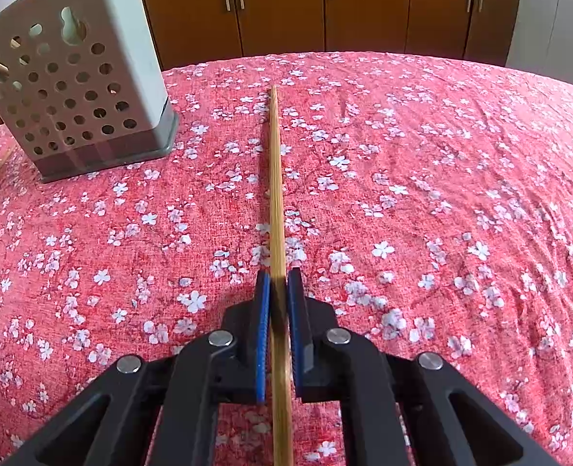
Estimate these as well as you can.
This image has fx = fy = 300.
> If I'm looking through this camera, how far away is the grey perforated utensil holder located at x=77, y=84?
I'd estimate 13.2 cm.
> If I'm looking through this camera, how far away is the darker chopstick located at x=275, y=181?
I'd estimate 16.2 cm.
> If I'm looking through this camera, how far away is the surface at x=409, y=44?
I'd estimate 115.0 cm.
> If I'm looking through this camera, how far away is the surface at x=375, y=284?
I'd estimate 12.9 cm.
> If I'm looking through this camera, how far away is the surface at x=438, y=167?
I'd estimate 17.2 cm.
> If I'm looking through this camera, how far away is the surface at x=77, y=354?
I'd estimate 11.1 cm.
